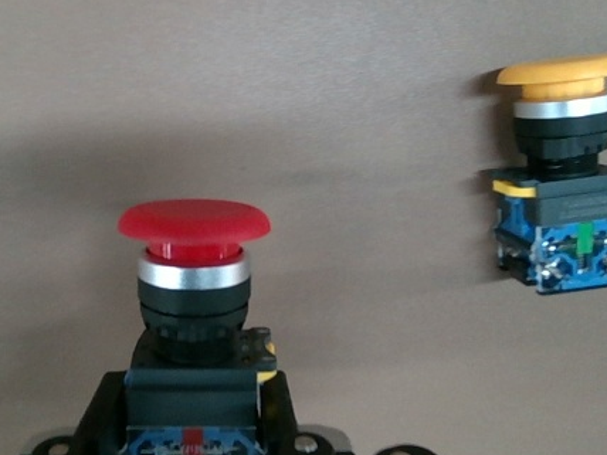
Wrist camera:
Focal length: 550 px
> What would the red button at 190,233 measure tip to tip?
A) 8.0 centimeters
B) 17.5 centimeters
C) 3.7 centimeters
C) 3.7 centimeters
